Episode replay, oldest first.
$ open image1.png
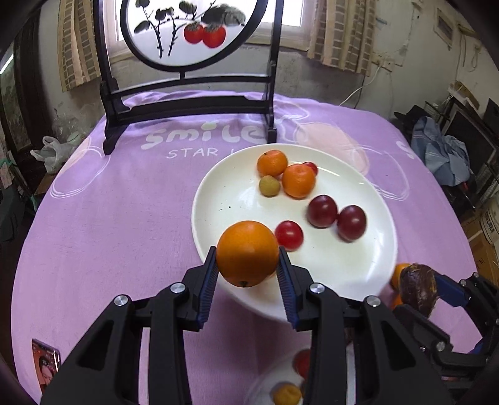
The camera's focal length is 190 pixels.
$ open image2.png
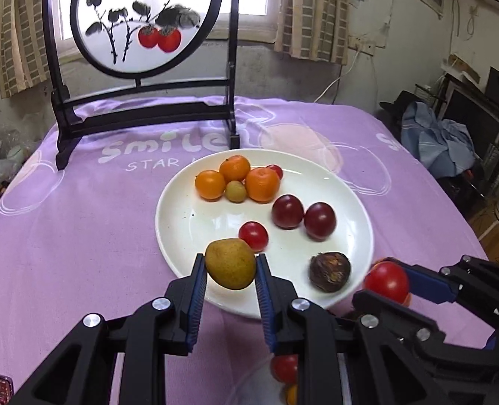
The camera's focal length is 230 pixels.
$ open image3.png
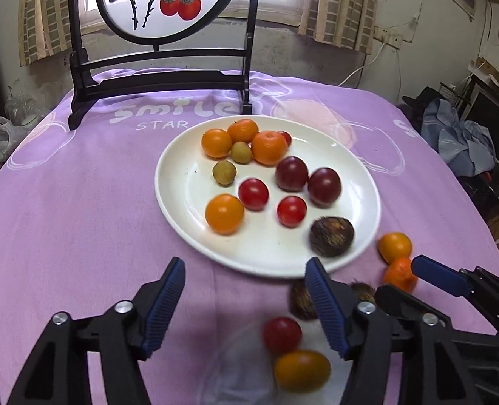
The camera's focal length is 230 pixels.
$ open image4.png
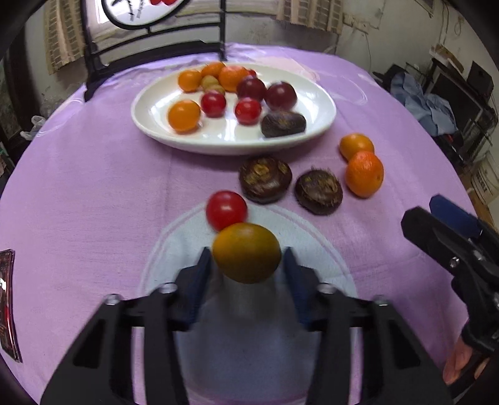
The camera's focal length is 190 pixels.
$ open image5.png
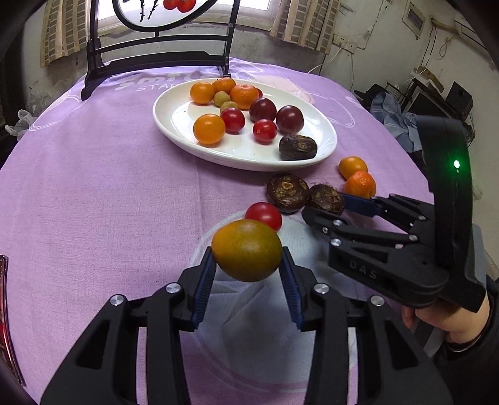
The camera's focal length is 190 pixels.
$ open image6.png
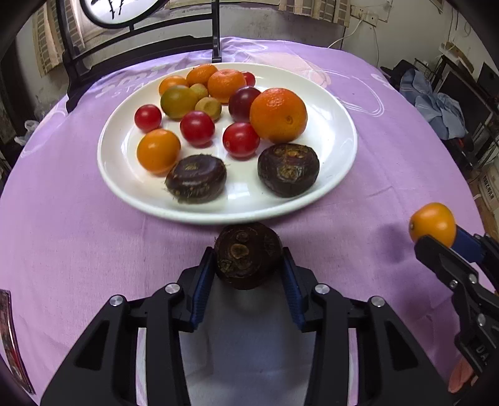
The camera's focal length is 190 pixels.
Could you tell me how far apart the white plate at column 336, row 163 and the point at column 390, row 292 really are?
Roughly 11.7 cm.
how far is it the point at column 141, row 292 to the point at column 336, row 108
Roughly 25.1 cm.
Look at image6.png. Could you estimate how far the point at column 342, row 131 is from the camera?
Roughly 16.2 cm.
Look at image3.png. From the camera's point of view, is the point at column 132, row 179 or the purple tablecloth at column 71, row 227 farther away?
The point at column 132, row 179.
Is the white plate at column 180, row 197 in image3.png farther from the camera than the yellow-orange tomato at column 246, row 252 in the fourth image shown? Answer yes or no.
Yes.
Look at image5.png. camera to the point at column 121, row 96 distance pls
Roughly 26.3 cm.
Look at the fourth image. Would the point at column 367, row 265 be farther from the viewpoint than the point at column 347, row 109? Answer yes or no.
No.
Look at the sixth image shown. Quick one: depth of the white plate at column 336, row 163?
Roughly 13.9 cm.
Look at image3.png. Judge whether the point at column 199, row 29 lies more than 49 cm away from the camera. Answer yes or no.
No.
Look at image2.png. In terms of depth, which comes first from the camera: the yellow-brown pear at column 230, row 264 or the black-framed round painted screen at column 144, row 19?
The yellow-brown pear.
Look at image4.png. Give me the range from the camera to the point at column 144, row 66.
Roughly 34.3 cm.
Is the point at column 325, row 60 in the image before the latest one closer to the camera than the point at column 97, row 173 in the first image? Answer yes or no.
No.
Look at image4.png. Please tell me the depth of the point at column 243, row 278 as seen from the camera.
Roughly 10.4 cm.
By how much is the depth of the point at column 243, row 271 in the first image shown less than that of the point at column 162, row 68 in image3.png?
39.8 cm.
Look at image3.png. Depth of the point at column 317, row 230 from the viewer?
Roughly 20.3 cm.
